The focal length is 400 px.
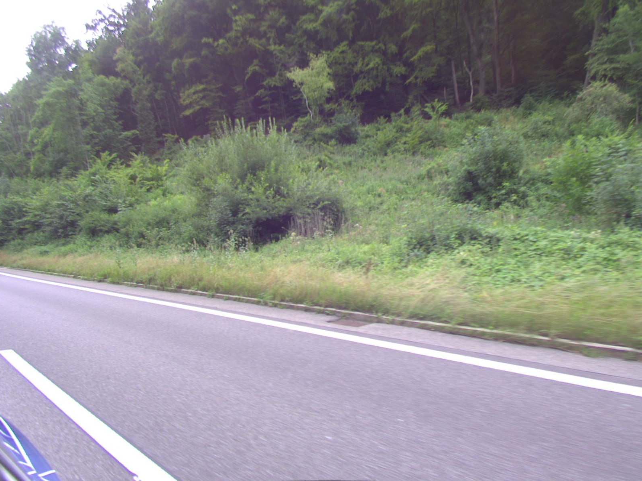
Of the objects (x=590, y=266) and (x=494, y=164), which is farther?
(x=494, y=164)

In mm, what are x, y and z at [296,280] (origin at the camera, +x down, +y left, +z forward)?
(990, 618, 10222)

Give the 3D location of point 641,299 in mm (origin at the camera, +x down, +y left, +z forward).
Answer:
(826, -4632, 5656)

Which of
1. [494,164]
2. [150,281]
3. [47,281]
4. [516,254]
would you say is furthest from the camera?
[494,164]

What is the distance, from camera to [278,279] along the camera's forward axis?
35.0 ft

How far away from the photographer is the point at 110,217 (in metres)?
31.4

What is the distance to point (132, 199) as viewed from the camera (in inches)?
1316

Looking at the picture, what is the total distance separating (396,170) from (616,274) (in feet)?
110

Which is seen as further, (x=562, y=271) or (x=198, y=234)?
(x=198, y=234)

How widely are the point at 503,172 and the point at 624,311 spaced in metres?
20.4

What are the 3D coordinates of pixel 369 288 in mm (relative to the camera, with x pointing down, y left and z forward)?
(979, -1035, 8402)

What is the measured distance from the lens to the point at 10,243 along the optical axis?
1513 inches

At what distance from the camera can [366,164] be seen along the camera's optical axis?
139 ft

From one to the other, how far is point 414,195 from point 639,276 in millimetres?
24039

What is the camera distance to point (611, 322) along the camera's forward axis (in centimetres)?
537

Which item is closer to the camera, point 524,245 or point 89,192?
point 524,245

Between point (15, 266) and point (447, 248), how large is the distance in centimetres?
3373

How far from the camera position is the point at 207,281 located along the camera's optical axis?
1212 cm

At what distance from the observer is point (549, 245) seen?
9.51 metres

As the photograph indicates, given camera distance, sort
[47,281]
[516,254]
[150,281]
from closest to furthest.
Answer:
[516,254] → [150,281] → [47,281]

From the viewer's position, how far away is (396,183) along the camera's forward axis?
33.1 meters

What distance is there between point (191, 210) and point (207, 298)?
16391 millimetres

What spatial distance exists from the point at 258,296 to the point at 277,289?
0.73 m
